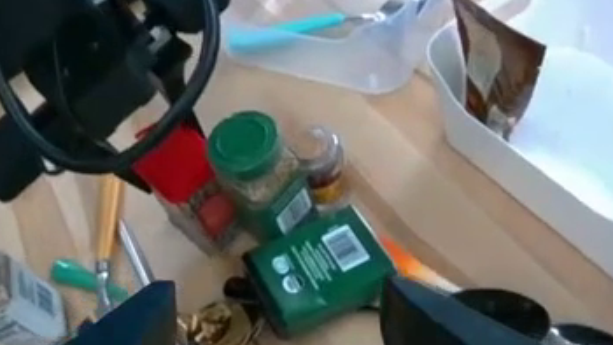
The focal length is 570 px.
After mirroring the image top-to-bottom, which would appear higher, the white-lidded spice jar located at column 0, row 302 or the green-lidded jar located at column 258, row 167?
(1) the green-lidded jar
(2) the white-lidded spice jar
(2)
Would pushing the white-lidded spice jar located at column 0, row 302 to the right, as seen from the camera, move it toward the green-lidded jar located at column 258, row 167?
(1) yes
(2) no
(1)
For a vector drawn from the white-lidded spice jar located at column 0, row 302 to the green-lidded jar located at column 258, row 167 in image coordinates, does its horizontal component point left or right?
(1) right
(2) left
(1)
